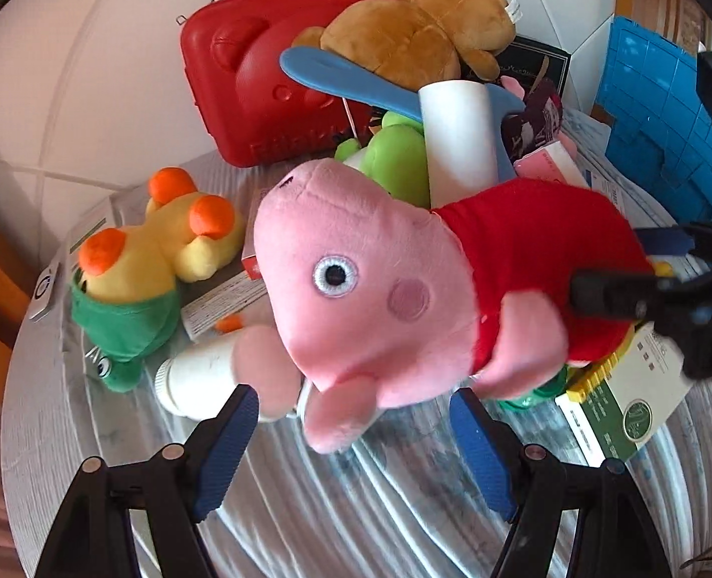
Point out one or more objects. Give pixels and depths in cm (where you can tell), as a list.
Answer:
- striped tablecloth (378, 531): 15.6 cm
- blue hanger (348, 81)
- red case (253, 71): 24.0 cm

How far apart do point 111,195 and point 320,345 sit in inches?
20.55

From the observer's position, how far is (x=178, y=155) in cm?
41.2

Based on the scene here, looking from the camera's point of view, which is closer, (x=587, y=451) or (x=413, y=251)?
(x=413, y=251)

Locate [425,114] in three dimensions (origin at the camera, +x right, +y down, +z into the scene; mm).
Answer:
(44, -112, 170)

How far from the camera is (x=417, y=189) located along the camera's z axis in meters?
0.200

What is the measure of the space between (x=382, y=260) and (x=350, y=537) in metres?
0.179

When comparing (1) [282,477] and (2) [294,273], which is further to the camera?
(1) [282,477]

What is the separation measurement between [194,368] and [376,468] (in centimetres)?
13.3

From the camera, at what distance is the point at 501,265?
0.382 ft

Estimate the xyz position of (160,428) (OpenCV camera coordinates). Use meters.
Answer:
(-0.163, 0.113, 0.198)

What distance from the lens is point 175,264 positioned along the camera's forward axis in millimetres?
210

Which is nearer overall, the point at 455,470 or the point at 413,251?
the point at 413,251

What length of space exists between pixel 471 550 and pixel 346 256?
0.207 meters

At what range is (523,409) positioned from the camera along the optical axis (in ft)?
0.603

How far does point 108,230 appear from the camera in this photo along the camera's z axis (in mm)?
179

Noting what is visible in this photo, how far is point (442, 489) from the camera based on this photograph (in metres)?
0.168

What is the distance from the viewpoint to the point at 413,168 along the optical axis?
0.196m
